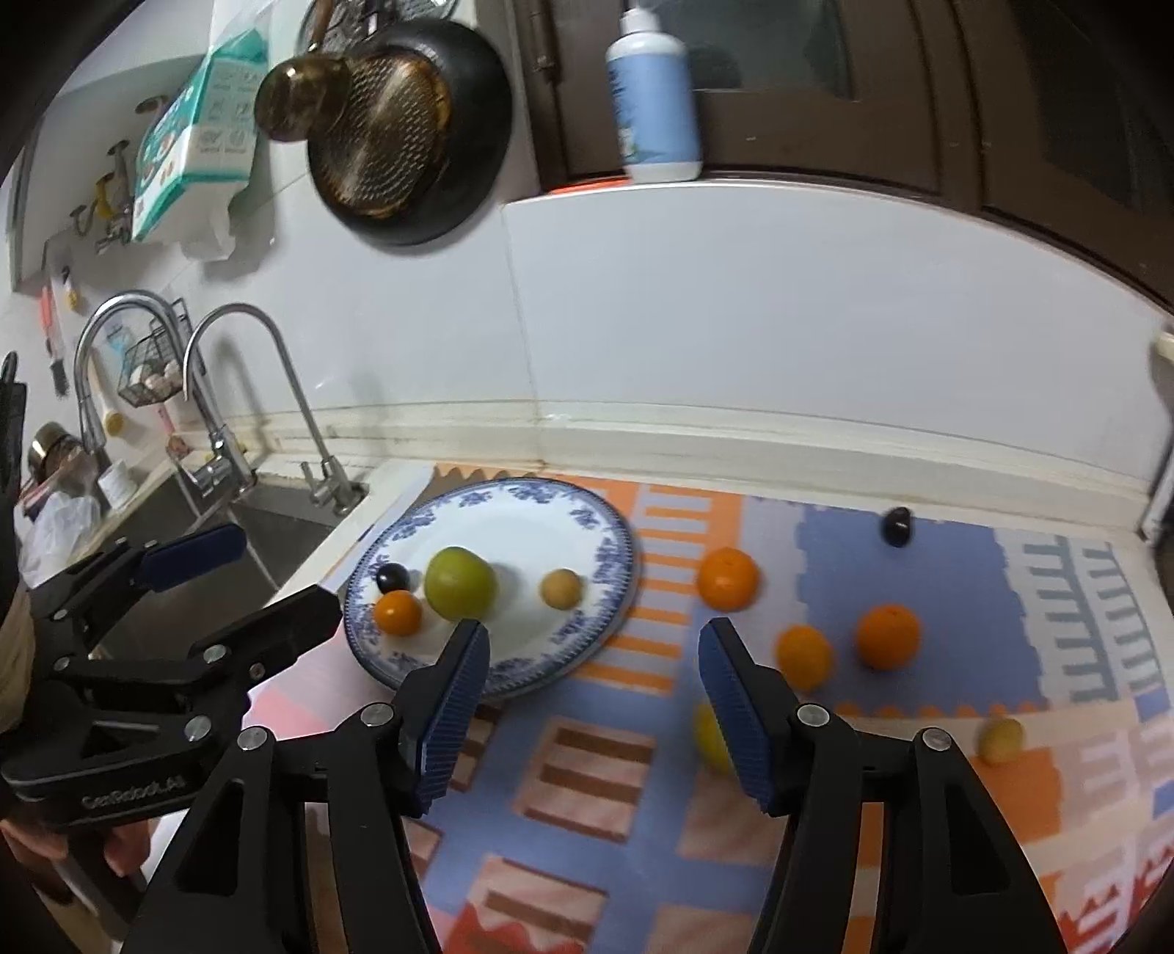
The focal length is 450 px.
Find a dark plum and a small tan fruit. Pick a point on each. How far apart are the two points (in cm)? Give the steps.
Dark plum: at (896, 525), depth ≈ 28.1 cm
Small tan fruit: at (562, 588), depth ≈ 27.7 cm
Difference across the image ≈ 24.6 cm
Depth difference = 28.1 − 27.7 = 0.4 cm
Straight-line distance = √(difference across the image² + depth difference²) = √(24.6² + 0.4²) = 24.6 cm
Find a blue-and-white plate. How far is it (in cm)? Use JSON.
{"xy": [588, 544], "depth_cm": 32.7}
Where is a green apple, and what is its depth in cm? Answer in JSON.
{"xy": [461, 582], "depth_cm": 26.4}
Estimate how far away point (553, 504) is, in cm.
36.8
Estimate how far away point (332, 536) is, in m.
0.389
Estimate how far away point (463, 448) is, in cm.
45.5
